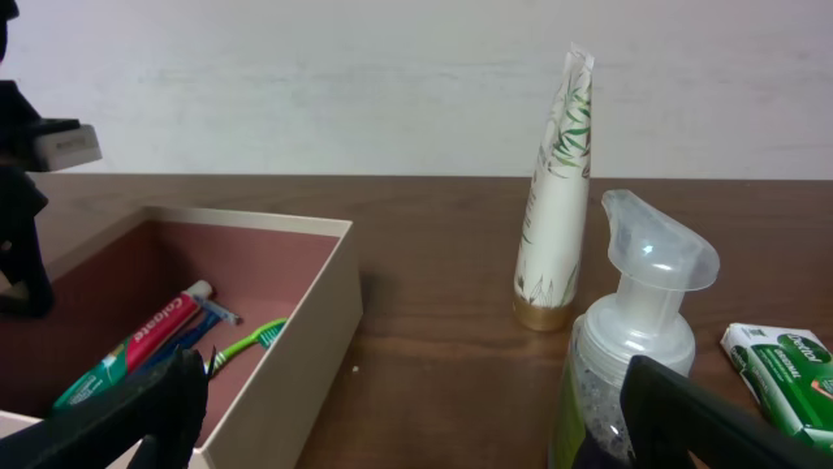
Input: Compute the lateral displacement of the bottle at pixel column 631, row 325 from the center of the fingertips. Give it in cm.
Output: right: 8.4
Input: How far should I advance the hand so its fingertips are level with the bottle at pixel column 631, row 325 (cm)?
Output: 6.0
